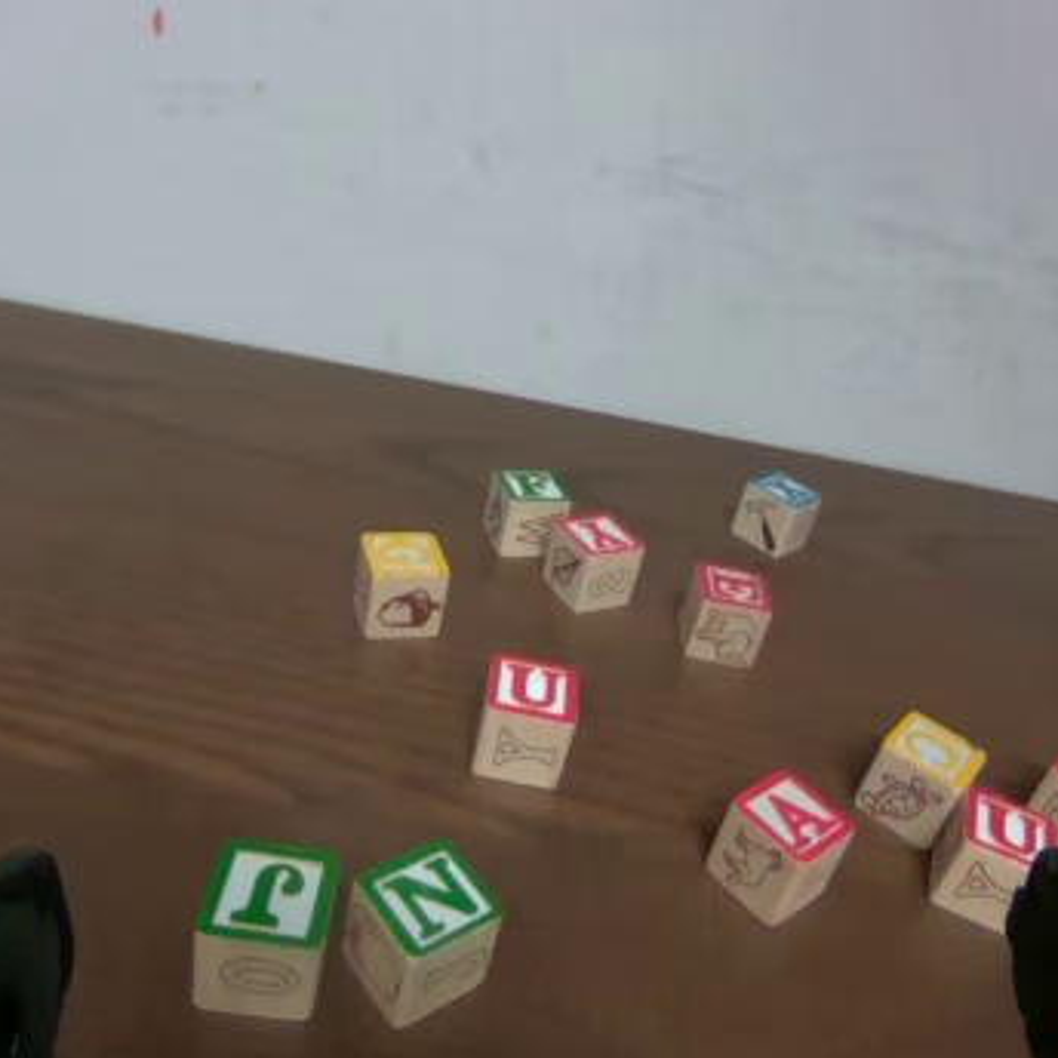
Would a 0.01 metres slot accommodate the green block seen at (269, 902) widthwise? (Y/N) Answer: N
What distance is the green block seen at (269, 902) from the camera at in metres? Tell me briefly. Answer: The range from the camera to the green block seen at (269, 902) is 0.247 metres.
